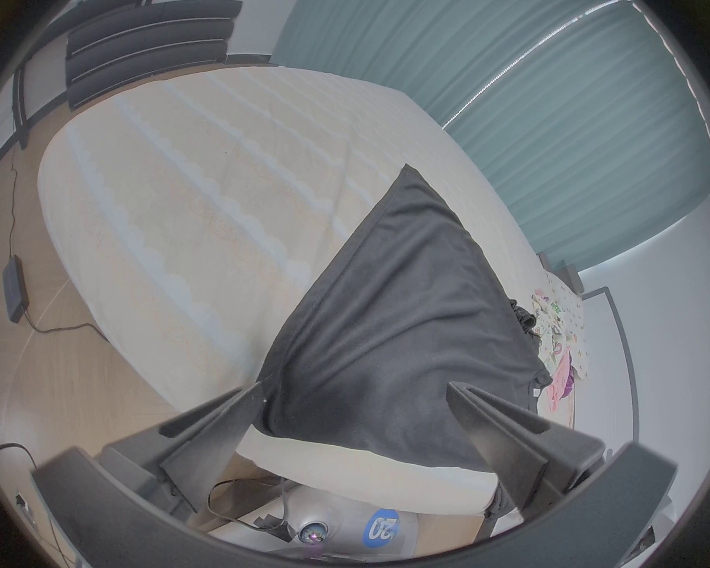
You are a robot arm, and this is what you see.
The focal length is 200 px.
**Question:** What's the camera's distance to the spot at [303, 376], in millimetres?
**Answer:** 134 mm from the camera.

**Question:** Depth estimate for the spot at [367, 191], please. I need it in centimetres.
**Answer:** Somewhere near 25.8 cm.

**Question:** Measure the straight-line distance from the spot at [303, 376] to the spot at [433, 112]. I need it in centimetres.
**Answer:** Around 175.4 cm.

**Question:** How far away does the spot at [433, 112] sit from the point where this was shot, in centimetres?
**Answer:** It's about 113.1 cm away.

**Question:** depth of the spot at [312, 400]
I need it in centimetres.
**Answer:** About 13.1 cm.

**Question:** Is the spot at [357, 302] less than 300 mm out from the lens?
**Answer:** Yep.

